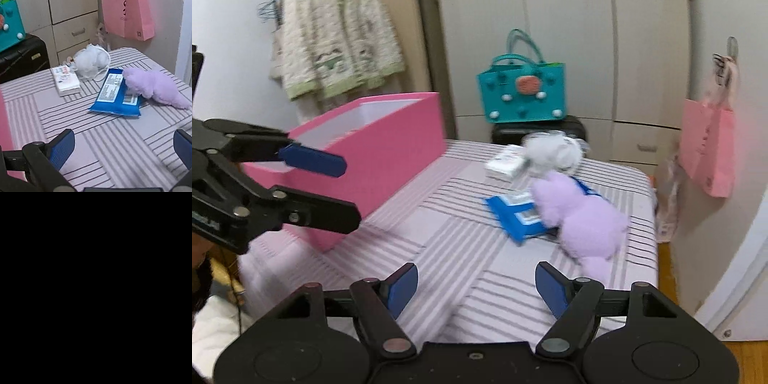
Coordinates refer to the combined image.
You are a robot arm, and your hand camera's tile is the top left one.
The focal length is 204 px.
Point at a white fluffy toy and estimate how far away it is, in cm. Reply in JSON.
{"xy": [91, 60], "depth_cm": 39.1}
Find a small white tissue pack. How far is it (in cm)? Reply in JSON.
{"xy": [65, 80], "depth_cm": 37.5}
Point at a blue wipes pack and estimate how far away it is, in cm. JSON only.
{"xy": [117, 95], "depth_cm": 34.3}
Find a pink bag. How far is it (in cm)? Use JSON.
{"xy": [128, 11], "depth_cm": 97.9}
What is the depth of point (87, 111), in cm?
33.7
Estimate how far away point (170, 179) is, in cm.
23.5
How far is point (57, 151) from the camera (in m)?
0.116
